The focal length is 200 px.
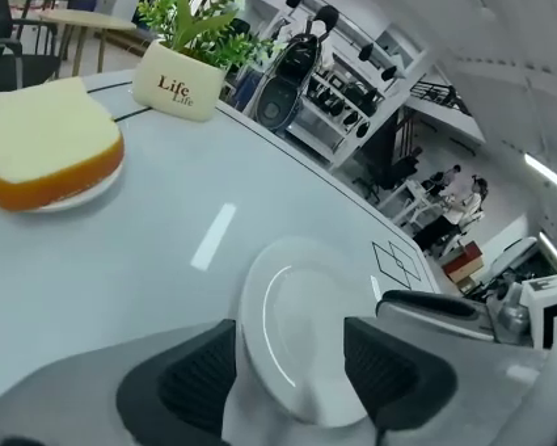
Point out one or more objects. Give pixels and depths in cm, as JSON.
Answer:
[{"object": "white plate", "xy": [304, 314], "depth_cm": 15.1}]

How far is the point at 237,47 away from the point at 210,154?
0.473 feet

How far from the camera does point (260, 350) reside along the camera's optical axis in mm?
112

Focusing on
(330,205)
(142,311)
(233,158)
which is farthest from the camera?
(330,205)

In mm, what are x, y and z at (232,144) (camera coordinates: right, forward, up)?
(-66, 269, 111)

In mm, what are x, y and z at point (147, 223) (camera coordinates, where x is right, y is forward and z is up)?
(-95, 130, -1)

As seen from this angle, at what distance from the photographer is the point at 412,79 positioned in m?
2.36

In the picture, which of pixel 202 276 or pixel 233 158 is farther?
pixel 233 158

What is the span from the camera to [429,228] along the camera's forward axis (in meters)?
2.60

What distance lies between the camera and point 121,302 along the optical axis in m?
0.09

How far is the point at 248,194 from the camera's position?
0.22m

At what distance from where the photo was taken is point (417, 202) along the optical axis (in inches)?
101.91

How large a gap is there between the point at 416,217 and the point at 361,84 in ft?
7.20

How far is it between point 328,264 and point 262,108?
182.5cm

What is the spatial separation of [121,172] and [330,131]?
4005 millimetres

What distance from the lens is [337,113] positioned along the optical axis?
253.1cm

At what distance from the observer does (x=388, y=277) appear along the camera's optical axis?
28.2 centimetres

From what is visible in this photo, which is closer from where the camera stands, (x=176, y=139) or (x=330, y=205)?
(x=176, y=139)
